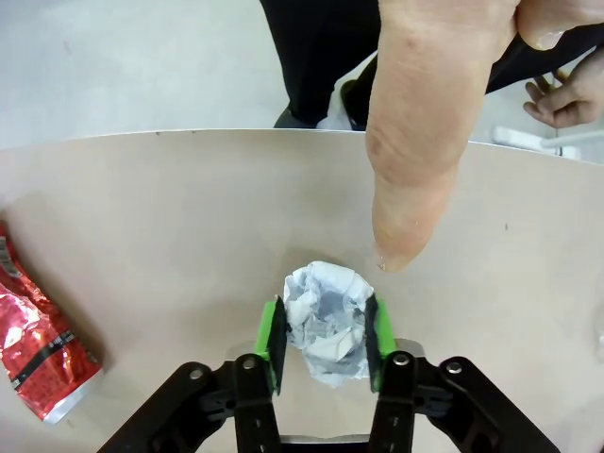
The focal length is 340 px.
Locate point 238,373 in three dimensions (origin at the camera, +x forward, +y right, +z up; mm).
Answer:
(100, -21, -44)

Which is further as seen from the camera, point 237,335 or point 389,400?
point 237,335

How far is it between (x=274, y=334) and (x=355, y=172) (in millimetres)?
87

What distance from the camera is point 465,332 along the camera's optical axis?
7.01 inches

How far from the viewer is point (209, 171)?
0.529 feet

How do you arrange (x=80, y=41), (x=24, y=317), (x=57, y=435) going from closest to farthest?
(x=24, y=317) → (x=57, y=435) → (x=80, y=41)

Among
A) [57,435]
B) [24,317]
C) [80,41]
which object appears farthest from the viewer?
[80,41]

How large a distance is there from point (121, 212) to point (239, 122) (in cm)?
91.0

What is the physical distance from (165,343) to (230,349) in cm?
3.7

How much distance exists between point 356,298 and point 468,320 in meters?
0.082

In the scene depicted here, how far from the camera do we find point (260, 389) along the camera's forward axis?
0.092 metres

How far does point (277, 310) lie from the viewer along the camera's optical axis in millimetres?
139

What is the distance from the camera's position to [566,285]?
181mm

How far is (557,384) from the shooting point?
189 millimetres

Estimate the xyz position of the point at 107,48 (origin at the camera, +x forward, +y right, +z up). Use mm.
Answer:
(944, -702, 649)

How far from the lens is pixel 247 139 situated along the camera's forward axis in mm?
161

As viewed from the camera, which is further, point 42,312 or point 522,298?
point 522,298

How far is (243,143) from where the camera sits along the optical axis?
16.1 cm

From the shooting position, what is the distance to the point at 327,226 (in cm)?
16.7

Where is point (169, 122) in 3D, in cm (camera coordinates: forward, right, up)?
(98.1, -42.7, 34.4)

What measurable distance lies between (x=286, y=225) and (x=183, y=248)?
53mm

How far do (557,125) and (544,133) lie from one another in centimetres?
108.9

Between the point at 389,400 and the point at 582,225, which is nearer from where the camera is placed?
the point at 389,400
